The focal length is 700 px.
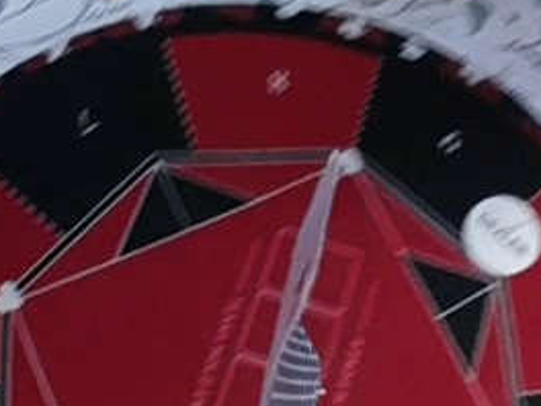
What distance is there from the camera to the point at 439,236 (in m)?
0.390

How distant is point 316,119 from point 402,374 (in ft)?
0.503

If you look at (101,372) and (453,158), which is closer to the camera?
(101,372)

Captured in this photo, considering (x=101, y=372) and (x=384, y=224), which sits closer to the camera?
(x=101, y=372)

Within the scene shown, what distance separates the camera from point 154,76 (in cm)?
40.5

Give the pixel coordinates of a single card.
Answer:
(298, 300)

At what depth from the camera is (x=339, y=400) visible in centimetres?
35.3

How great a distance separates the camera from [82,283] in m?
0.358

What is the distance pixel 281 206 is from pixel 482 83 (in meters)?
0.158

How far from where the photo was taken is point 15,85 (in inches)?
15.49

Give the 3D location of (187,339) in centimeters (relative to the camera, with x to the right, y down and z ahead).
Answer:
(-4.2, 7.1, 35.5)

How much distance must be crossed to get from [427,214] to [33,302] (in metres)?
0.222

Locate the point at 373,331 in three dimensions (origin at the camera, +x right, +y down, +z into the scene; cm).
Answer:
(5.5, 6.9, 36.7)

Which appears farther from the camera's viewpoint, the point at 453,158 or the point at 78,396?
the point at 453,158

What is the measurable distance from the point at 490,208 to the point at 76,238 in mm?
236

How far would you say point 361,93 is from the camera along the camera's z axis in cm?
41.6

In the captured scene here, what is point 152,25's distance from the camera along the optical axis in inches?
16.42

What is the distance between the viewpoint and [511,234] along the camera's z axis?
39.4 cm
